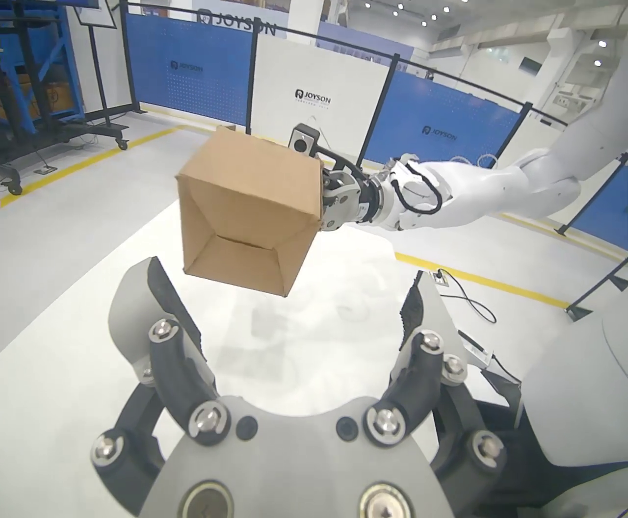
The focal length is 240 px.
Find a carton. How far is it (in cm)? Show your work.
Position in the image: (251, 197)
Endpoints: (178, 194), (319, 229)
Apparent size = √((319 − 178)² + (229 − 194)²) = 145 px
Real size ≈ 7.7 cm
Distance = focal length × real size ÷ apparent size = 240 × 7.7 ÷ 145 = 12.7 cm
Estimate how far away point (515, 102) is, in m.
2.31
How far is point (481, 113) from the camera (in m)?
2.34
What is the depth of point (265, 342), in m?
0.36
